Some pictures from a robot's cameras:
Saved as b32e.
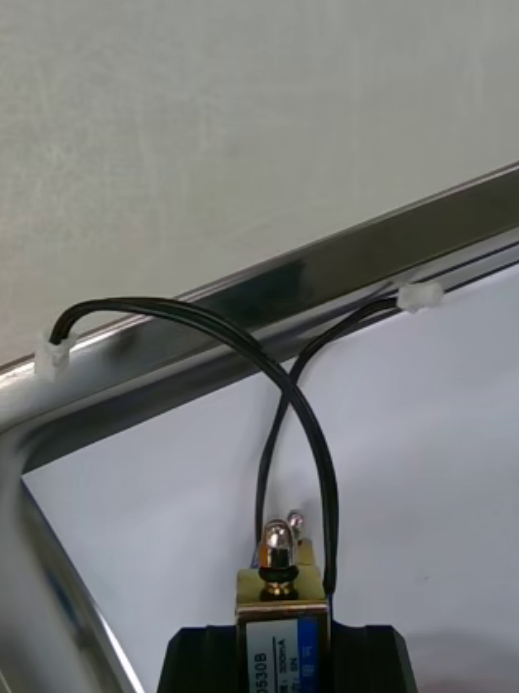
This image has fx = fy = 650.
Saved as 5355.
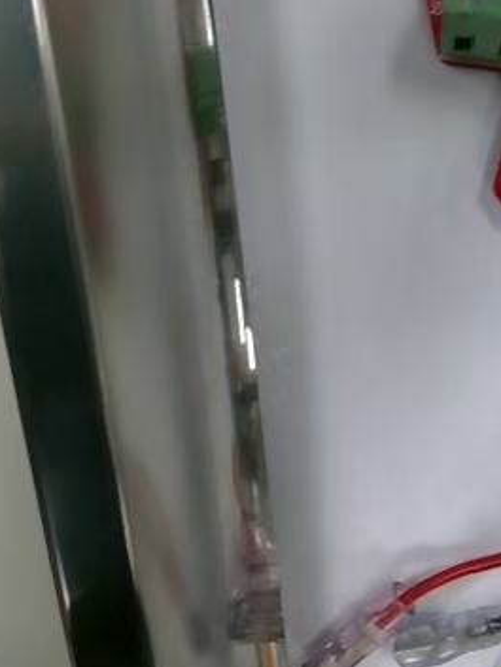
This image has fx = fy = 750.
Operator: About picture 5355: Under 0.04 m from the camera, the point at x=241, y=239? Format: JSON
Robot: {"result": false}
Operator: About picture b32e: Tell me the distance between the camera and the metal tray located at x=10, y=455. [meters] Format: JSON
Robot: {"result_m": 0.153}
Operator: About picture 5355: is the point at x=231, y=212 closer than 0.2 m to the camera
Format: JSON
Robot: {"result": true}
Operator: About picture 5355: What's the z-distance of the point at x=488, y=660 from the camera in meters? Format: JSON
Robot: {"result_m": 0.120}
